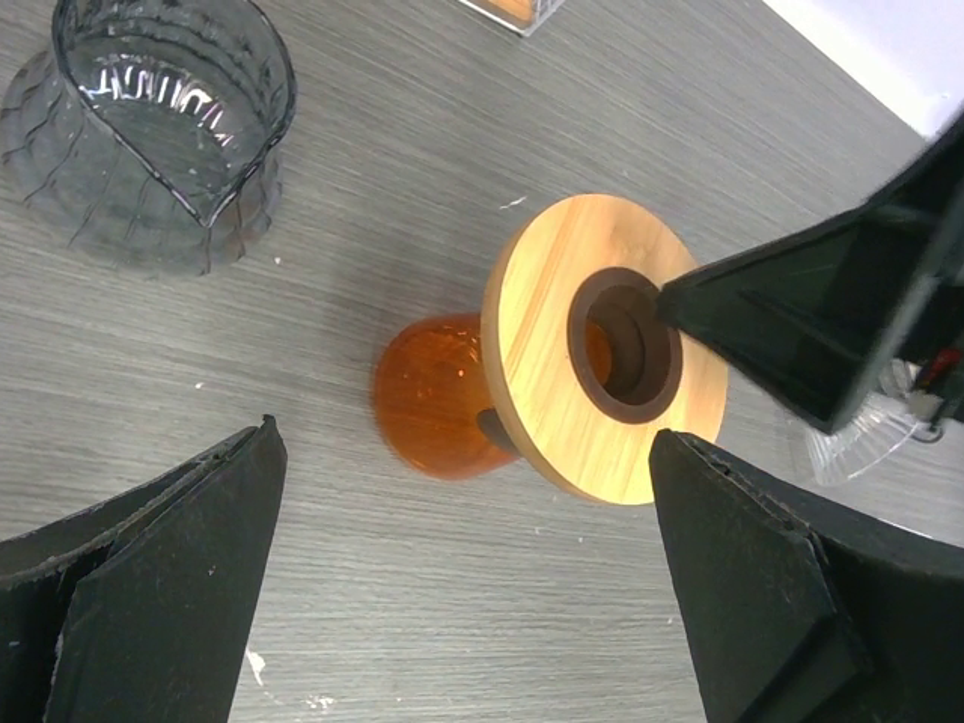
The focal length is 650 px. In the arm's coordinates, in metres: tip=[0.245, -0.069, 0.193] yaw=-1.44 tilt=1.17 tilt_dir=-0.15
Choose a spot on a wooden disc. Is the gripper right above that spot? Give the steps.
Wooden disc: pixel (592, 234)
Where the gripper would land: (254, 473)
Error right in the picture ≈ 0.083 m
Error up in the picture ≈ 0.087 m
Picture right, in the arm's axes = (cos(yaw), sin(yaw)) = (cos(-1.44), sin(-1.44)) = (0.130, -0.991)
Picture up, in the arm's axes = (-sin(yaw), cos(yaw)) = (0.991, 0.130)
Move = error right · picture right + error up · picture up = 0.083 · (0.130, -0.991) + 0.087 · (0.991, 0.130) = (0.097, -0.071) m
New position = tip + move = (0.245, -0.069) + (0.097, -0.071) = (0.342, -0.140) m
Distance to move = √(0.097² + (-0.071)²) = 0.120 m
Lined up (within 0.02 m)? 0.120 ≥ 0.02, so no
